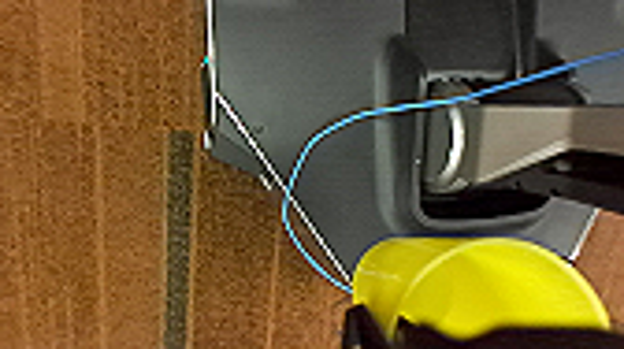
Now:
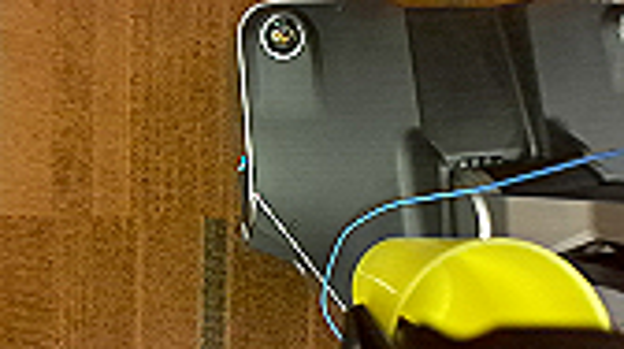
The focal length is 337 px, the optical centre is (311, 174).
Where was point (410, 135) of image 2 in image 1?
[392, 43]
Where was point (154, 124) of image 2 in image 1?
[109, 19]
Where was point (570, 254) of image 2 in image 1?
[540, 164]
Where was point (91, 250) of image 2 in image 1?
[43, 156]
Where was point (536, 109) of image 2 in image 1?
[529, 28]
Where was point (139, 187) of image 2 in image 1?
[95, 91]
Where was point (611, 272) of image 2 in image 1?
[577, 183]
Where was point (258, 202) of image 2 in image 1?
[220, 102]
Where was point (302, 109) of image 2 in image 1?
out of view
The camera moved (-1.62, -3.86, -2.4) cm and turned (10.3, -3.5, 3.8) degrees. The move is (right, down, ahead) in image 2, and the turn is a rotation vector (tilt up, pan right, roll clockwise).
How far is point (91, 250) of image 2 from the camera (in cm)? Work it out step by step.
Same point in image 1: (43, 156)
Lens distortion: small
With the camera's turn undone = (43, 156) rotated by (-10.3, 3.5, -3.8) degrees = (74, 233)
Parallax in x = 74 - 91 = -17 px
Pixels from centre = 74 - 311 = -237 px
Depth = (focal length × move right - pixels from centre × move ahead) / parallax = (337 × (-1.62) - (-237) × (-2.4)) / (-17) = (-545.94 - 568.8) / (-17) = -1114.74 / (-17) = 65.6 cm
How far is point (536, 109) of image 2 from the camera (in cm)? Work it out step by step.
Same point in image 1: (529, 28)
Lens distortion: small
With the camera's turn undone = (529, 28) rotated by (-10.3, 3.5, -3.8) degrees = (536, 77)
Parallax in y = 77 - 109 = -32 px
Pixels from centre = 77 - 174 = -97 px
Depth = (focal length × move down - pixels from centre × move ahead) / parallax = (337 × (-3.86) - (-97) × (-2.4)) / (-32) = (-1300.82 - 232.8) / (-32) = -1533.62 / (-32) = 47.9 cm
